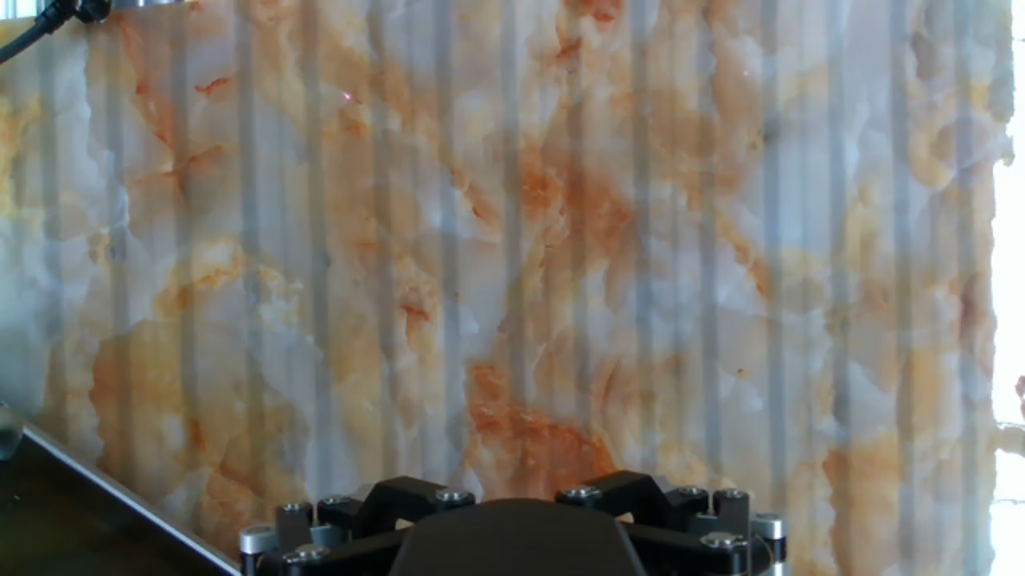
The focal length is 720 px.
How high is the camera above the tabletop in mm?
447 millimetres

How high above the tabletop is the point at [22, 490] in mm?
22 millimetres

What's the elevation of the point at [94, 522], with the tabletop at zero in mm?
18 millimetres

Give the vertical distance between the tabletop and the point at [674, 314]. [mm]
0 millimetres

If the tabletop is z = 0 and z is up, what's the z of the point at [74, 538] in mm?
18 millimetres

